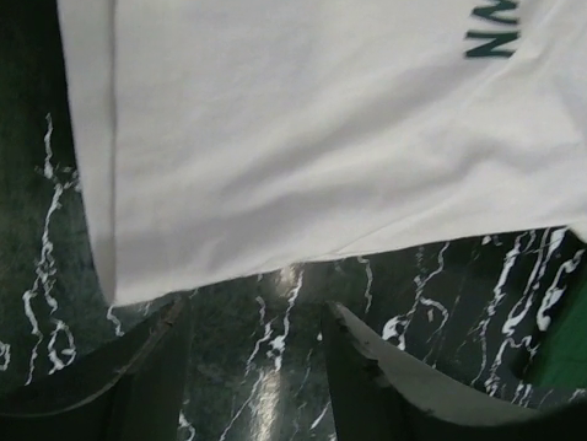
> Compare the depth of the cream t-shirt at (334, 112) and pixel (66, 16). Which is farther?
the cream t-shirt at (334, 112)
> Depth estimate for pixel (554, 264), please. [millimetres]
395 millimetres
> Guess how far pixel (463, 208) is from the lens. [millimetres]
304 millimetres
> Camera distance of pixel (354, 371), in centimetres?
10.5 centimetres
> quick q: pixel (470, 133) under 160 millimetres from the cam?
no
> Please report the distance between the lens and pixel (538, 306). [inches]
16.0 inches
